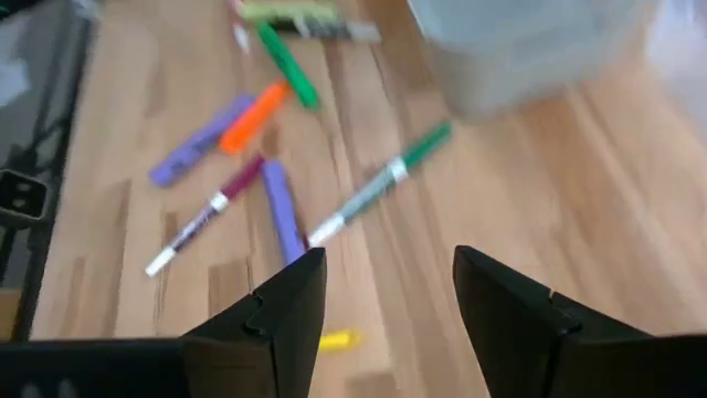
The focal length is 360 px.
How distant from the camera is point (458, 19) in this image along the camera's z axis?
30.7cm

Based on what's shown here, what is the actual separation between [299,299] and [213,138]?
0.961ft

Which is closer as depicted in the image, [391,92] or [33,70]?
[391,92]

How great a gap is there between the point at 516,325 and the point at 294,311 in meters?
0.044

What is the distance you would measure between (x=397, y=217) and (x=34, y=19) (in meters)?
0.695

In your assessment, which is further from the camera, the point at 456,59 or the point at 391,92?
the point at 391,92

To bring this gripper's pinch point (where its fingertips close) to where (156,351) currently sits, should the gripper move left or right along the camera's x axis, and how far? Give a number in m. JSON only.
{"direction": "left", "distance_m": 0.031}

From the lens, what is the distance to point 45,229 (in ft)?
1.171

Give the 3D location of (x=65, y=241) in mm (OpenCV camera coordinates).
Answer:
(-290, 41, 349)

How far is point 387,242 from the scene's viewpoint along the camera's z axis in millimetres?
253

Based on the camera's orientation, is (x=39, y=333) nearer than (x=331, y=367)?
No

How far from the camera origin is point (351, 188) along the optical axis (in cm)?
27.8

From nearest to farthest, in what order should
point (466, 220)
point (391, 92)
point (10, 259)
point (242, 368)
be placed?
point (242, 368) → point (466, 220) → point (391, 92) → point (10, 259)

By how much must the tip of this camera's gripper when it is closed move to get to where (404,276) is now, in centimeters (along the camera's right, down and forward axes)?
(2.0, 3.3, 13.1)

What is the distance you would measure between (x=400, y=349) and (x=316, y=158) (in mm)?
161

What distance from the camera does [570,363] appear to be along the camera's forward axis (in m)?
0.056

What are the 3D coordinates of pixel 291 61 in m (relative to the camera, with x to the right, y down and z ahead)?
(-0.064, -0.129, 0.334)

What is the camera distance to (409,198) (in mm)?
261

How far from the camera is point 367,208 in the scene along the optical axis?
0.268 m

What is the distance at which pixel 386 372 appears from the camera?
22.1cm

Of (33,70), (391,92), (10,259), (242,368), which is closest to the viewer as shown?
(242,368)

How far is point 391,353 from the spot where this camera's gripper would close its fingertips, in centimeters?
13.9

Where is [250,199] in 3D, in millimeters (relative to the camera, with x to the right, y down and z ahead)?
(-93, 0, 303)

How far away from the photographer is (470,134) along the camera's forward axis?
267 millimetres

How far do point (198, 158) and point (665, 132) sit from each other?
14.30 inches

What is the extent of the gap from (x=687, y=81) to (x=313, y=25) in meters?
0.301

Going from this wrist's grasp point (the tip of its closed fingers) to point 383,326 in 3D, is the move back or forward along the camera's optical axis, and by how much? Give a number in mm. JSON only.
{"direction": "forward", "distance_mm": 123}
